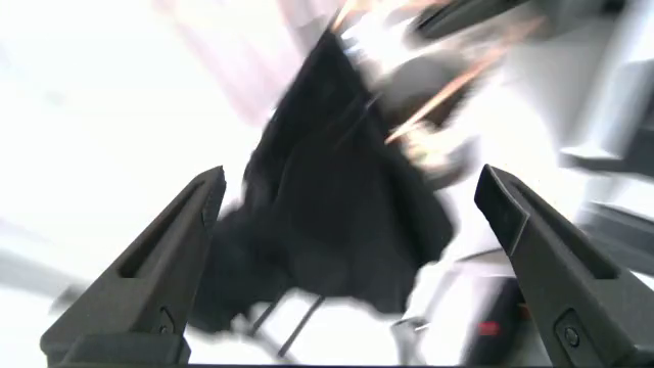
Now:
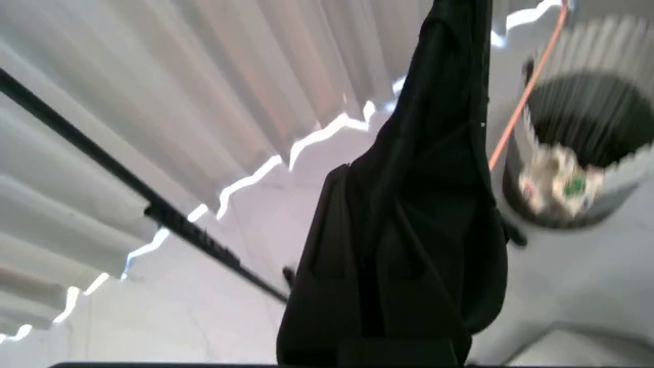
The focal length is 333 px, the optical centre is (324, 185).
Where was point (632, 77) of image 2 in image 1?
[438, 56]
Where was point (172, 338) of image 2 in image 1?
out of view
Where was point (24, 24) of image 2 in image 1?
out of view
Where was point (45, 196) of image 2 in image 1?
out of view
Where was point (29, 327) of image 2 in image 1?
out of view
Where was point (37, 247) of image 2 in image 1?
out of view
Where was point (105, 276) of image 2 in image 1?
out of view
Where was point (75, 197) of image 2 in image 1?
out of view
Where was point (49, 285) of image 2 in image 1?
out of view
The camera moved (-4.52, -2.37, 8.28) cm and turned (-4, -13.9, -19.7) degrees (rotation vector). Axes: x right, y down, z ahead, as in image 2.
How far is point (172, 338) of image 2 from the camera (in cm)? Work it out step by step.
Match in image 1: out of view, so can't triangulate
Depth: about 123.9 cm
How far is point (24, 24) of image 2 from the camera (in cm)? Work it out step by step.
Match in image 1: out of view, so can't triangulate
Depth: about 81.5 cm
